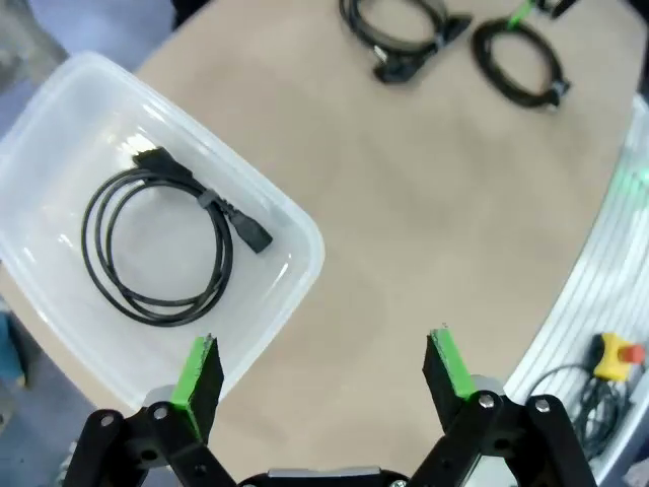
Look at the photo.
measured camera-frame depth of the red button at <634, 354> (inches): 17.8
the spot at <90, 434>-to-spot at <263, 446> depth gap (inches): 11.2
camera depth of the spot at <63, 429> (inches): 45.5
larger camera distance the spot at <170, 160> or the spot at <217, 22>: spot at <217, 22>
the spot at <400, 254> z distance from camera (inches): 15.4
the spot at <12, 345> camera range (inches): 43.6
